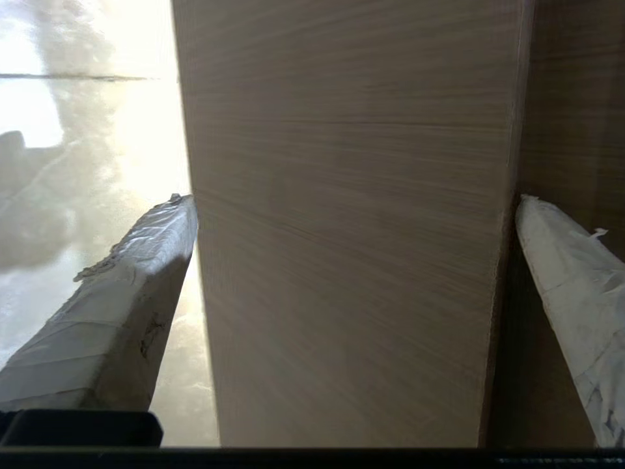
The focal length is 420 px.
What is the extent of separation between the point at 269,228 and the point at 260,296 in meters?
0.046

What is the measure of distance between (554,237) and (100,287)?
0.098 meters

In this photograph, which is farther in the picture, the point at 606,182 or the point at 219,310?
the point at 219,310

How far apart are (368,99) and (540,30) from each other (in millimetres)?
55

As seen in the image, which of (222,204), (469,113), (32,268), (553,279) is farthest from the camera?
(32,268)

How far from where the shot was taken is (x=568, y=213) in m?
0.105

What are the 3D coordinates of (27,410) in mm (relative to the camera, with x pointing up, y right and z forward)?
(-26, -42, 63)

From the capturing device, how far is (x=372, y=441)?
0.593ft

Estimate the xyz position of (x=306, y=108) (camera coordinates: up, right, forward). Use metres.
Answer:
(0.051, -0.003, 0.170)

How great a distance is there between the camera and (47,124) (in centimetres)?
43.0

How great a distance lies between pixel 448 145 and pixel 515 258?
0.126 ft

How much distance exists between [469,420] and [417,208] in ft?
0.238

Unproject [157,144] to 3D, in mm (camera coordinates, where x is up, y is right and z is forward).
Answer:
(105, -181, 496)

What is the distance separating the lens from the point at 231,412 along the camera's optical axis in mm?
324

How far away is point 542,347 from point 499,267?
27 mm

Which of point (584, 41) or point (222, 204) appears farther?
point (222, 204)

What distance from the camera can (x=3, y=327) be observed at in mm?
447

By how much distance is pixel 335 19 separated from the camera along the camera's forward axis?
15.0 centimetres

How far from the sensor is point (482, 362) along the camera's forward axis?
13.0cm

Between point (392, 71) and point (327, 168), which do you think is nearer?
point (392, 71)

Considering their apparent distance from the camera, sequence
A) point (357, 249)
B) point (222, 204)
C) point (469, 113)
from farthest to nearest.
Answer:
point (222, 204) → point (357, 249) → point (469, 113)

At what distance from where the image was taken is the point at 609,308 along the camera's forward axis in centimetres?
7.5

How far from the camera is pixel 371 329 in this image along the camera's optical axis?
16.4 cm
